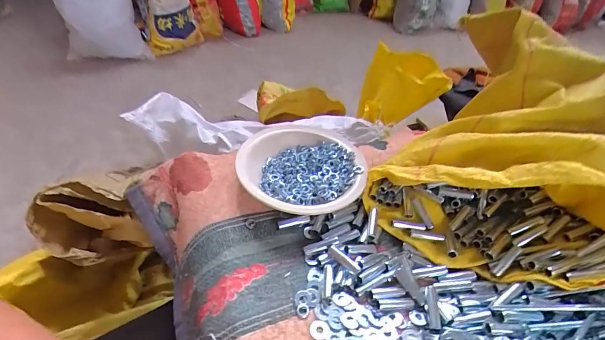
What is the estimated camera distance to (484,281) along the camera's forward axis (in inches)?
15.34

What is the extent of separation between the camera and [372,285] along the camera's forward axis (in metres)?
0.378

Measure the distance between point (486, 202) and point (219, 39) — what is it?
1182mm

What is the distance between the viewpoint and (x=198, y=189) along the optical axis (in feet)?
1.490

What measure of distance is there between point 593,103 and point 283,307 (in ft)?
1.444

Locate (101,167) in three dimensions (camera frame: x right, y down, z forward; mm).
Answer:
(-635, -9, 1086)

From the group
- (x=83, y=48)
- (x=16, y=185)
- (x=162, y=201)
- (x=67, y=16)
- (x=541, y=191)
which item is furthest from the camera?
(x=83, y=48)

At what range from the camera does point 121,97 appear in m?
1.250

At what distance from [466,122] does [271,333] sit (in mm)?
358

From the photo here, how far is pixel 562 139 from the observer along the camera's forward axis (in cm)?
40.5

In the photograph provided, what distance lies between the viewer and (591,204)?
38.3cm

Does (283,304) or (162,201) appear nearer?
(283,304)

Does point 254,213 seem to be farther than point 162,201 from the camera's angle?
No

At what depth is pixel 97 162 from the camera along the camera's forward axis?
3.631ft

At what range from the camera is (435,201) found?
46.0 centimetres

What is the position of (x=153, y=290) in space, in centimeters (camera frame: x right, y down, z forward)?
(-34.0, 27.6, 78.4)

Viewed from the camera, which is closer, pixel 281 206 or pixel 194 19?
pixel 281 206

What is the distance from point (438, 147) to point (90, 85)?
1.287 metres

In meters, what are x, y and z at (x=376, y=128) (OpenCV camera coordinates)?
(0.177, -0.098, 0.821)

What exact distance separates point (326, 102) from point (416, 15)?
1.367 meters

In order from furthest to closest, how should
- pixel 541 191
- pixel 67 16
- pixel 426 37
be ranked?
pixel 426 37 > pixel 67 16 > pixel 541 191

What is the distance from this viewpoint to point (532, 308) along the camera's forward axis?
347 mm

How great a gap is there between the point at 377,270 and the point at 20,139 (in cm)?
125.5
